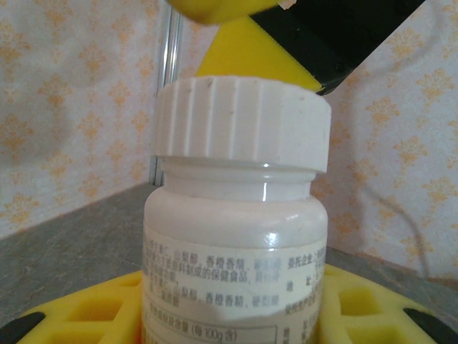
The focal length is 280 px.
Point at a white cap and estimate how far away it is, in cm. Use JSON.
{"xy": [236, 118], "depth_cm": 4.9}
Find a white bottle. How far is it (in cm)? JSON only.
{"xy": [236, 226], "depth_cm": 4.9}
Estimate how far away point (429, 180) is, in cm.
53.6
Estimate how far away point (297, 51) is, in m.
0.130
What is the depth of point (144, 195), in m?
0.665
